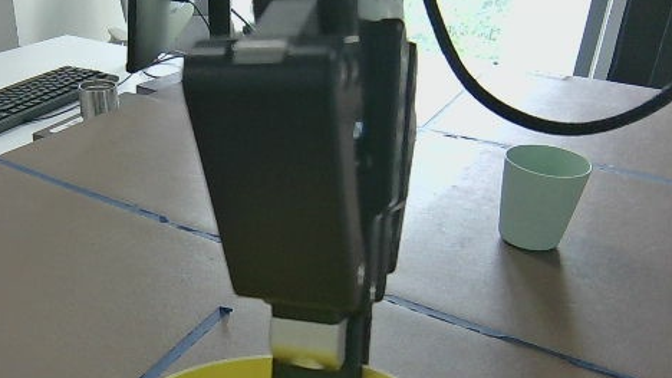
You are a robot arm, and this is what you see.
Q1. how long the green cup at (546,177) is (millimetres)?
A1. 100 mm

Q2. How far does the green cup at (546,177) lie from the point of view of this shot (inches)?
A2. 23.1 in

